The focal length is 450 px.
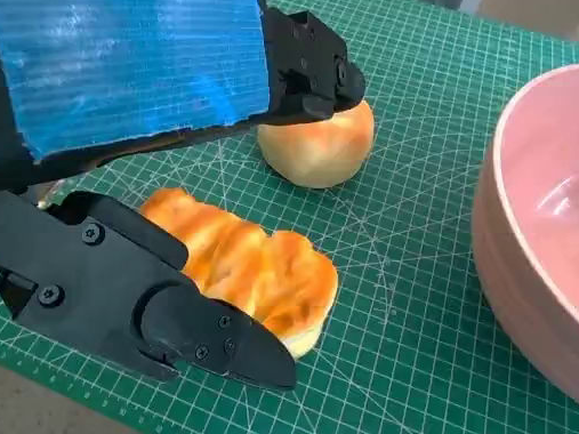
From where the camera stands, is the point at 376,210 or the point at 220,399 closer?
the point at 220,399

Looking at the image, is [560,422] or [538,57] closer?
[560,422]

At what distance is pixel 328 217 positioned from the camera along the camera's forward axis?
0.282 metres

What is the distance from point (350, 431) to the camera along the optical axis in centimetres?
21.5

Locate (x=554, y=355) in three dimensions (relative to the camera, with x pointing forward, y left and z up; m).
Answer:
(0.175, -0.101, -0.053)

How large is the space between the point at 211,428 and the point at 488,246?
0.150 m

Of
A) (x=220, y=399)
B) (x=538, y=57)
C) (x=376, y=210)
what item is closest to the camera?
(x=220, y=399)

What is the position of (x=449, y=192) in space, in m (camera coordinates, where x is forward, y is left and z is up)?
(0.303, -0.107, 0.017)

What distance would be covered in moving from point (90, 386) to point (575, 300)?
26.4 centimetres

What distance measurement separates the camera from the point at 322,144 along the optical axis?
263mm

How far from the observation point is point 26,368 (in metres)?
0.215

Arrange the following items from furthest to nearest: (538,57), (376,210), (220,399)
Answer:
(538,57)
(376,210)
(220,399)

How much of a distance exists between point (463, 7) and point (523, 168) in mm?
1489

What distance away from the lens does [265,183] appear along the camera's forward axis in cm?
29.2

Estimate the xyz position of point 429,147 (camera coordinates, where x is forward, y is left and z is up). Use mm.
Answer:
(323, -101, 50)

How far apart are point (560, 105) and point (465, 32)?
0.652 feet

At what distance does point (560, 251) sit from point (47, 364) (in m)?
0.293

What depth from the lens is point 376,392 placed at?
0.741 feet

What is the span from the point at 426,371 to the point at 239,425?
0.098 metres

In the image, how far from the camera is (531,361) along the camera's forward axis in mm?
197

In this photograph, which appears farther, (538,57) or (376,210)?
(538,57)

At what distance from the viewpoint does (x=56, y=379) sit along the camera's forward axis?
0.214 meters

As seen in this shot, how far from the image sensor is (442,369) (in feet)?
0.772
